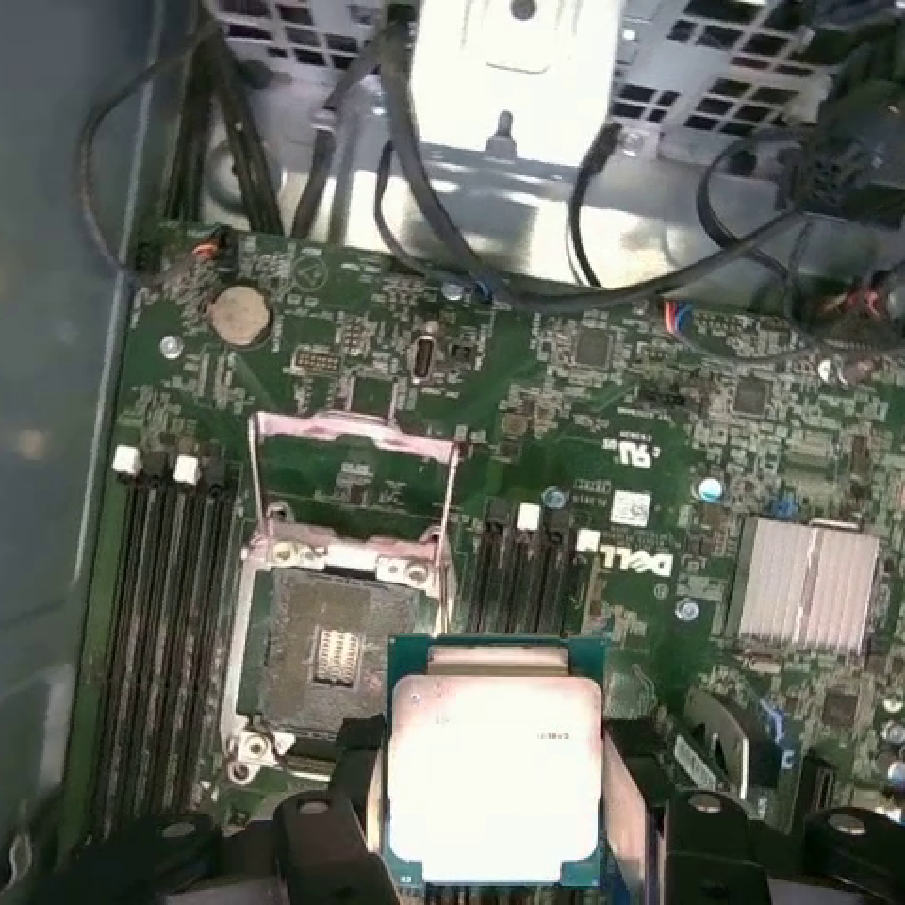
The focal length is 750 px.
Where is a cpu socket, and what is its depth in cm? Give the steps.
Position in the image: (334, 651)
Edges: (238, 592), (450, 613)
Span in pixels = √((450 − 238)² + (613 − 592)²) = 213 px
Real span ≈ 7.6 cm
Depth = focal length × real span / span in pixels = 750 × 7.6 / 213 = 26.8 cm
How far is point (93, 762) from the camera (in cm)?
26.8
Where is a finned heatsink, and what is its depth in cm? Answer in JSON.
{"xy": [815, 583], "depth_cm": 25.8}
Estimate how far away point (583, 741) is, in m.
0.145
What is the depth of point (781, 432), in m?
0.267
